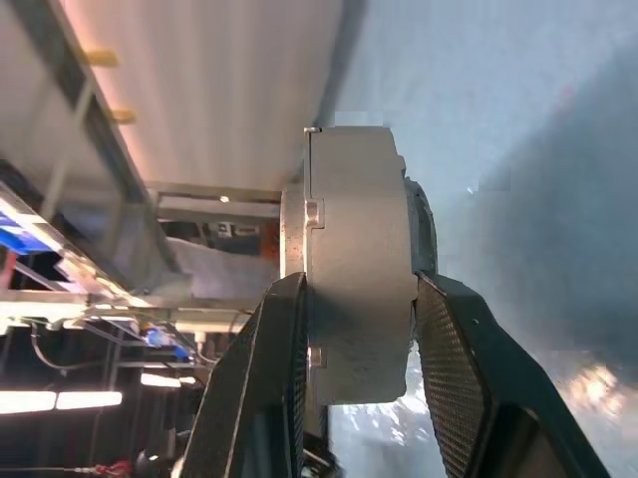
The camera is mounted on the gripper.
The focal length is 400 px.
Between the surface at (304, 355) and the housing @ (359, 249), the distance is 2.8 cm.
The surface at (370, 180) is at a depth of 9.9 cm.
Along the camera's viewing axis, the housing @ (359, 249) is 9.1 cm out.
The camera's distance to the surface at (304, 355) comes out to 7.8 cm.
Judging by eye, the surface at (545, 52) is 16.9 cm from the camera.
In this image, the depth of the surface at (223, 417) is roughly 6.0 cm.
